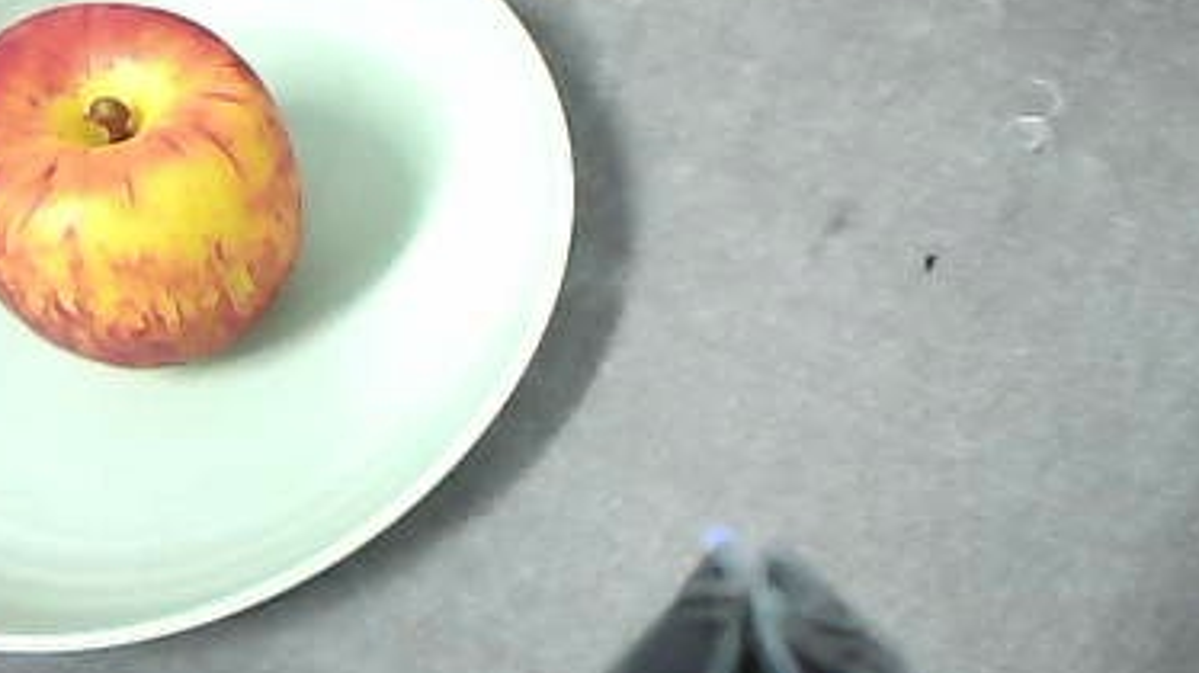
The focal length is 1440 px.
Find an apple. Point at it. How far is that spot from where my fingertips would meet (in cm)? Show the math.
Where the fingertips would meet: at (748, 585), depth ~ 13.4 cm
Apple: at (123, 181), depth ~ 28.3 cm
Ahead = object depth - fingertip depth = 28.3 - 13.4 = 14.9 cm
Right of the fingertips ~ -12.2 cm
Down from the fingertips ~ -5.0 cm
Distance = sqrt(ahead**2 + right**2 + down**2) = sqrt(14.9**2 + (-12.2)**2 + (-5.0)**2) = 19.9 cm
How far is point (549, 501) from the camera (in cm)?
32.4
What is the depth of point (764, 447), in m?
0.329
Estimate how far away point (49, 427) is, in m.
0.328
